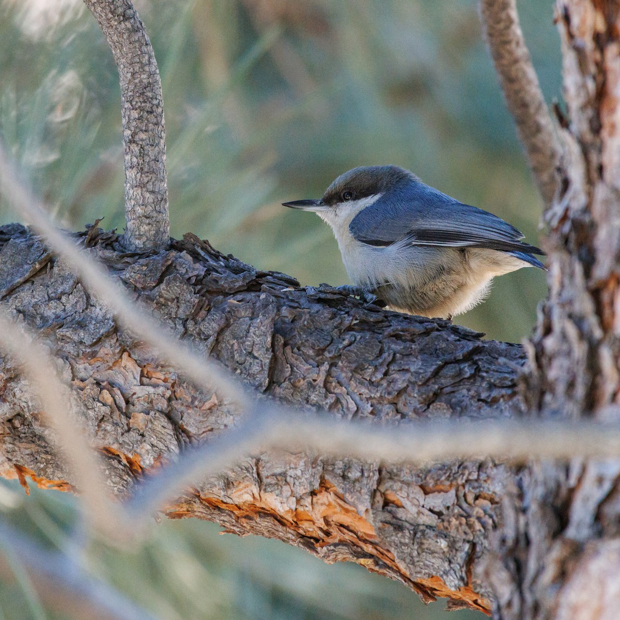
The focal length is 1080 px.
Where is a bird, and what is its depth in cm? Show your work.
Location: (416, 242)
Opposite edges: (282, 202), (544, 267)
Apparent size = √((544 − 282)² + (267 − 202)²) = 270 px
Real size ≈ 9.7 cm
Distance from the camera = focal length × real size ÷ apparent size = 1080 × 9.7 ÷ 270 = 38.8 cm
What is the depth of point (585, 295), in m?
0.222
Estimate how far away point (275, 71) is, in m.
0.497
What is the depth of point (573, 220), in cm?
22.4
